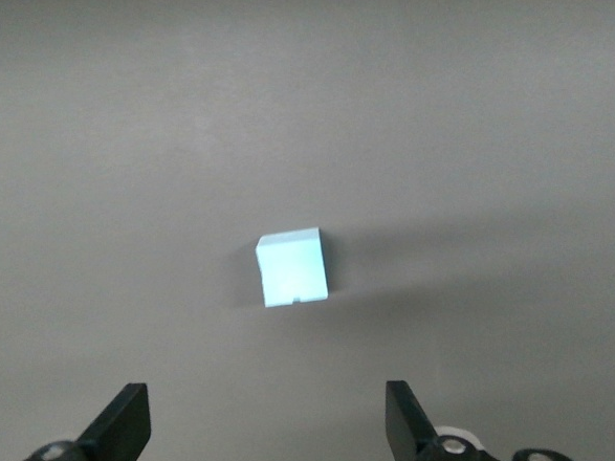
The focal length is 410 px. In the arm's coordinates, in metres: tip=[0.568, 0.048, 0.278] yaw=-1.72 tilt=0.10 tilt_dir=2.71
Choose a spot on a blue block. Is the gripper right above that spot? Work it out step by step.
Blue block: at (293, 267)
Where the gripper would land: (289, 280)
Error right in the image ≈ 0.003 m
Error up in the image ≈ 0.011 m
Image right, in the arm's axes = (cos(yaw), sin(yaw)) = (cos(-1.72), sin(-1.72)) = (-0.149, -0.989)
Image up, in the arm's axes = (-sin(yaw), cos(yaw)) = (0.989, -0.149)
Move = error right × image right + error up × image up = 0.003 × (-0.149, -0.989) + 0.011 × (0.989, -0.149) = (0.010, -0.005) m
Goal = tip + move = (0.568, 0.048) + (0.010, -0.005) = (0.578, 0.043) m
Distance to move = √(0.010² + (-0.005)²) = 0.011 m
Lined up (within 0.02 m)? 0.011 < 0.02, so yes
